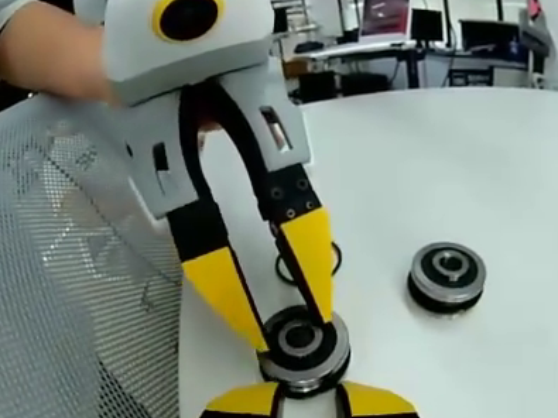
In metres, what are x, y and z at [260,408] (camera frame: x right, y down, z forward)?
(-0.008, 0.065, 0.082)

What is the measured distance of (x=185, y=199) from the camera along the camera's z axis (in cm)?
12.0

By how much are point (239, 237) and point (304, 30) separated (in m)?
4.367

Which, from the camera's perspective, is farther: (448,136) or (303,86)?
(303,86)

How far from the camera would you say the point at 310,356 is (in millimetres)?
111

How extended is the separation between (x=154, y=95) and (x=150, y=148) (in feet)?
0.088

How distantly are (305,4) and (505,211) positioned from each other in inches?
214.20

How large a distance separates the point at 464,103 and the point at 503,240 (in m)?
0.416

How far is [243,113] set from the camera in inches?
5.14

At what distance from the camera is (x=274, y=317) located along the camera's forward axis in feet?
0.439

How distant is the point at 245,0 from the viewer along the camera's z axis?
99mm

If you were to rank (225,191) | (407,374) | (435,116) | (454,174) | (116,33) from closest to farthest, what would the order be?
(116,33) < (407,374) < (454,174) < (225,191) < (435,116)

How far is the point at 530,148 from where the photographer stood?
26.9cm

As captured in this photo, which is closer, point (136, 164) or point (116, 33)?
point (116, 33)

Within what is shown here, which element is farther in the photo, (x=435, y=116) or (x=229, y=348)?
(x=435, y=116)

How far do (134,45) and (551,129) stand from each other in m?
0.547

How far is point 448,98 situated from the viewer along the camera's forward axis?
1.639ft

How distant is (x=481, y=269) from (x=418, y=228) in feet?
0.228

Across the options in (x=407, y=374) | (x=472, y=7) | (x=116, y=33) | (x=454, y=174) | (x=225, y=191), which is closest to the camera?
(x=116, y=33)

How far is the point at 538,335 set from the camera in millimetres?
99

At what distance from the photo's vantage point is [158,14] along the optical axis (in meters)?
0.088

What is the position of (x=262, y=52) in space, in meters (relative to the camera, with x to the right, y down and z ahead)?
(-0.009, -0.073, 0.125)

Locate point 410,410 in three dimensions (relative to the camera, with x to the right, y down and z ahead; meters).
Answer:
(0.038, 0.060, 0.068)
